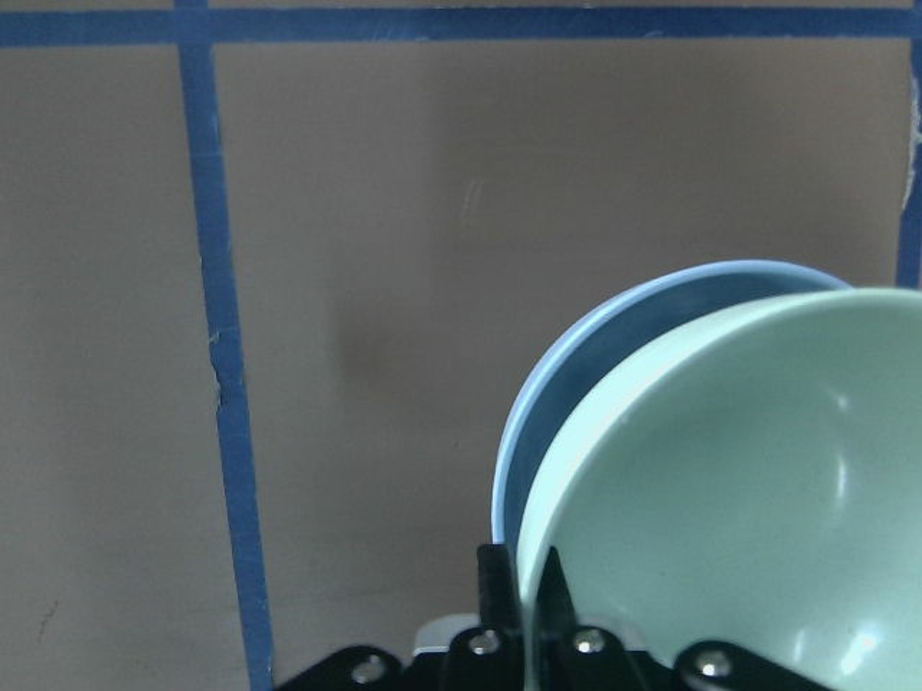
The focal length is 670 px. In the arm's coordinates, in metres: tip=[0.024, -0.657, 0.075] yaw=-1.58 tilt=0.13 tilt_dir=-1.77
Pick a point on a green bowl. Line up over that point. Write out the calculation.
Green bowl: pixel (728, 490)
Where the gripper would land: (473, 480)
Error right in the image ≈ 0.064 m
Error up in the image ≈ 0.013 m
Image right, in the arm's axes = (cos(yaw), sin(yaw)) = (cos(-1.58), sin(-1.58)) = (-0.009, -1.000)
Image up, in the arm's axes = (-sin(yaw), cos(yaw)) = (1.000, -0.009)
Move = error right * image right + error up * image up = 0.064 * (-0.009, -1.000) + 0.013 * (1.000, -0.009) = (0.012, -0.064) m
Goal = tip + move = (0.024, -0.657) + (0.012, -0.064) = (0.036, -0.721) m
Distance to move = sqrt(0.012^2 + (-0.064)^2) = 0.065 m
Lined up before moving (within 0.02 m)? 0.065 >= 0.02, so no
